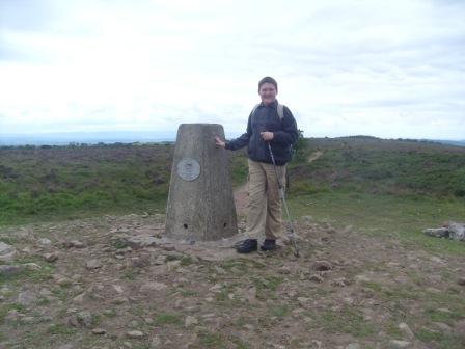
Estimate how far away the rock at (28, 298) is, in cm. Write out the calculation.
Endpoints: (17, 298), (36, 298)
True span: about 20.5 cm
Span in pixels = 36 - 17 = 19 px
Focal length: about 510 px
Distance from the camera = focal length * true span / span in pixels = 510 * 20.5 / 19 = 550.3 cm
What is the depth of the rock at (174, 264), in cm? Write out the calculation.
Endpoints: (167, 266), (181, 262)
True span: about 18.1 cm
Span in pixels = sqrt((181 - 167)^2 + (266 - 262)^2) = 15 px
Distance from the camera = focal length * true span / span in pixels = 510 * 18.1 / 15 = 615.4 cm
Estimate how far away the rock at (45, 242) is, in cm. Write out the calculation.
Endpoints: (37, 240), (51, 244)
True span: about 22.0 cm
Span in pixels = sqrt((51 - 37)^2 + (244 - 240)^2) = 15 px
Distance from the camera = focal length * true span / span in pixels = 510 * 22.0 / 15 = 748.0 cm
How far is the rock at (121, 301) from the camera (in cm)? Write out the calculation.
Endpoints: (111, 302), (128, 299)
True span: about 18.0 cm
Span in pixels = sqrt((128 - 111)^2 + (302 - 299)^2) = 17 px
Distance from the camera = focal length * true span / span in pixels = 510 * 18.0 / 17 = 540.0 cm
